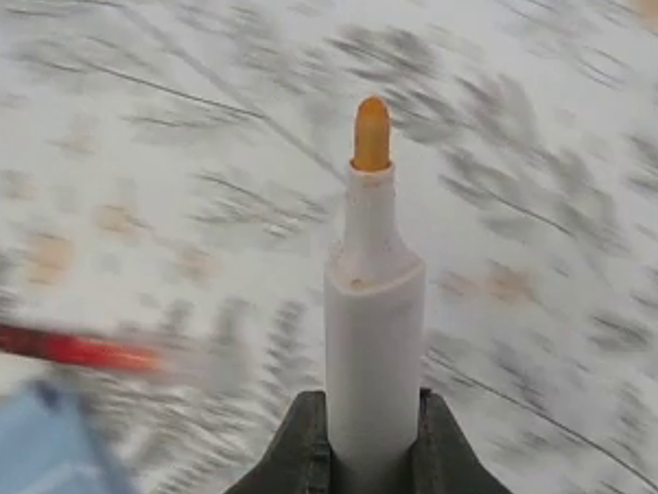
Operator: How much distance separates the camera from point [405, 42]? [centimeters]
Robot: 27 centimeters
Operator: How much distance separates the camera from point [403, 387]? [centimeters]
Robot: 11 centimeters
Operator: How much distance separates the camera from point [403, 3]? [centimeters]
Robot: 27 centimeters
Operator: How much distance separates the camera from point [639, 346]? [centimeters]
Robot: 25 centimeters
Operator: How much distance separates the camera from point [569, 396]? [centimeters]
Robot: 25 centimeters
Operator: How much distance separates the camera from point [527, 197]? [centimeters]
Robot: 26 centimeters
